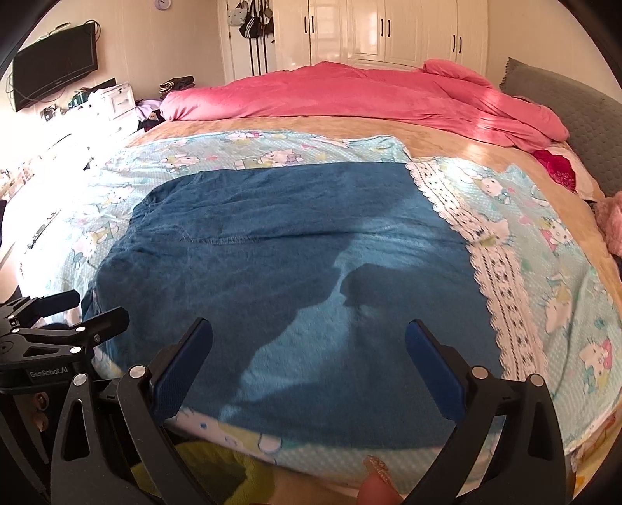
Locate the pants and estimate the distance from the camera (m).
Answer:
(292,253), 0.234 m

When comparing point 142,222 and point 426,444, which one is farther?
point 142,222

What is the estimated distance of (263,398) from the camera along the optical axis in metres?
0.147

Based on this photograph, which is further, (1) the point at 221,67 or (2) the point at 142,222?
(1) the point at 221,67

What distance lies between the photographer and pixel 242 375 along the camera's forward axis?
0.517 feet

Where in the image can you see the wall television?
[54, 74]

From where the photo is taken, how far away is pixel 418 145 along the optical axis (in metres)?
0.494

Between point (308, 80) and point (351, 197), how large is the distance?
2.121 feet

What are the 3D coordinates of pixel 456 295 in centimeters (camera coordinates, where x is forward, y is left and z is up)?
(19.2, -13.9, -3.7)

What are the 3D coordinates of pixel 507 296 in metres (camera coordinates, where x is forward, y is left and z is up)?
(0.186, -0.213, -0.044)

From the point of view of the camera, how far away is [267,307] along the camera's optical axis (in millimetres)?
193

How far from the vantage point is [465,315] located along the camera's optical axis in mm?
176

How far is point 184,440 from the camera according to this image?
0.494 ft

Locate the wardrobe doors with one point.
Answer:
(388, 30)

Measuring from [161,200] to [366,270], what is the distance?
1.051ft

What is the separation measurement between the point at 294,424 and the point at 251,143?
53.4 centimetres

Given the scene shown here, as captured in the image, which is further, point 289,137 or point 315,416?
point 289,137

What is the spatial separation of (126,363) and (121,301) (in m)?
0.065

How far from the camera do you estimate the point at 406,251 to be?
0.771 feet

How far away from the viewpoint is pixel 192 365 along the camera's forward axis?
0.267ft
